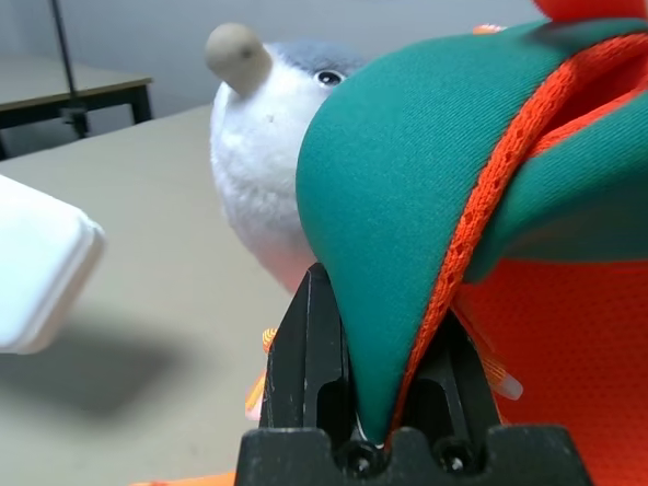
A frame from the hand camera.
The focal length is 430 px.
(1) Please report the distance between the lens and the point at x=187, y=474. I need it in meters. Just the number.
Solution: 0.242
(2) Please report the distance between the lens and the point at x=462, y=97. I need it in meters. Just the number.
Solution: 0.075
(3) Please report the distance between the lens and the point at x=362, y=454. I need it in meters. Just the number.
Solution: 0.065
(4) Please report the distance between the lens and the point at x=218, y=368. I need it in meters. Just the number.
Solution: 0.314
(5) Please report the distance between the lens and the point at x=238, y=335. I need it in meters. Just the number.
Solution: 0.346
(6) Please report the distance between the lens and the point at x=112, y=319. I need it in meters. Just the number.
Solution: 0.360
